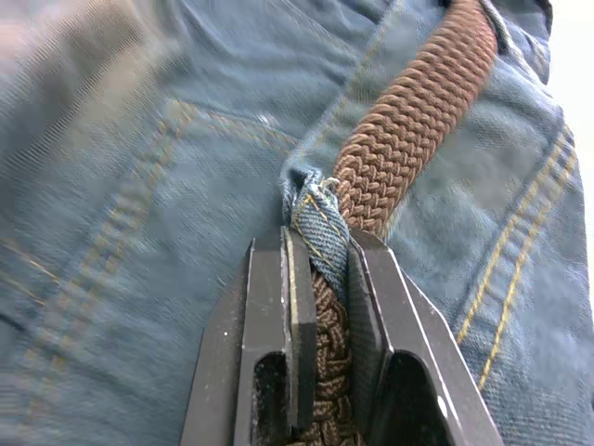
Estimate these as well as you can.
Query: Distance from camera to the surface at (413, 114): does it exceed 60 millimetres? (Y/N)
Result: Y
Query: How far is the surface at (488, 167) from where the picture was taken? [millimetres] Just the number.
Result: 127
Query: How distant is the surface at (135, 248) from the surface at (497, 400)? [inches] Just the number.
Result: 3.8
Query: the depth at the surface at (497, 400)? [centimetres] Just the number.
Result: 8.4
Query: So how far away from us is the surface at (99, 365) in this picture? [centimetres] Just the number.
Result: 8.3
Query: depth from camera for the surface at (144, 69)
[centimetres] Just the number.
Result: 13.1
